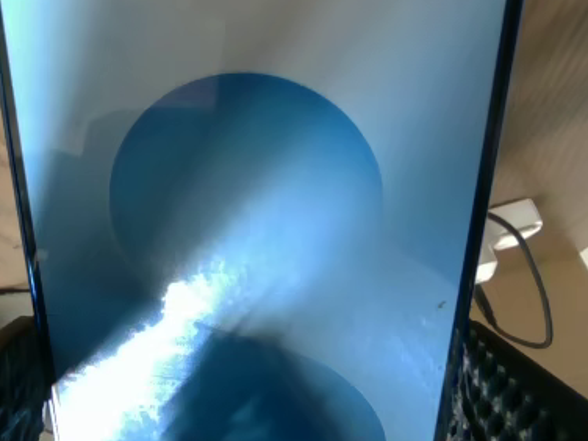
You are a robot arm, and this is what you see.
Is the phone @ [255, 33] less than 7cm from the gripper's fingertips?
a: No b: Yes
b: Yes
